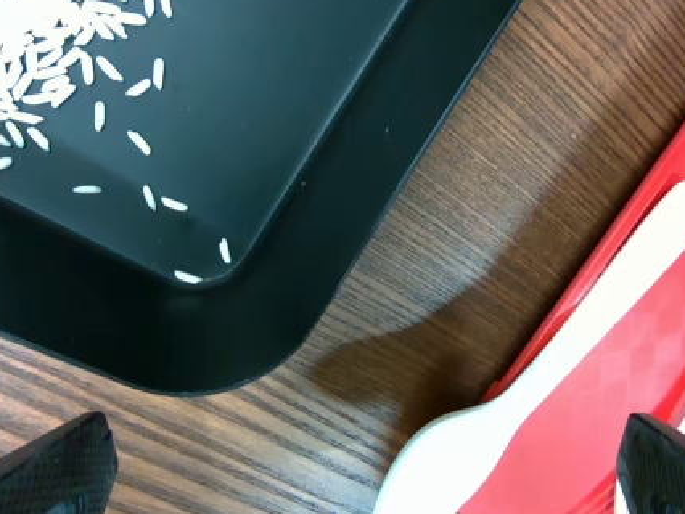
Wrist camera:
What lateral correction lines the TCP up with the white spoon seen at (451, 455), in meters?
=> That's 0.023 meters right.
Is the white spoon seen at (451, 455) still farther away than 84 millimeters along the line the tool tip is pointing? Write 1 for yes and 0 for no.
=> 0
